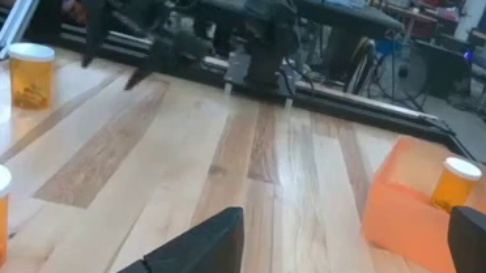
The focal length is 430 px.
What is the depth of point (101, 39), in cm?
54.4
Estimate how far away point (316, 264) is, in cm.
38.7
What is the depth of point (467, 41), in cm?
439.4
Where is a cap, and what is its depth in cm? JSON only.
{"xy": [464, 167], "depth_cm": 51.8}
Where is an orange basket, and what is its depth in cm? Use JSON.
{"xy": [405, 224], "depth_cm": 42.4}
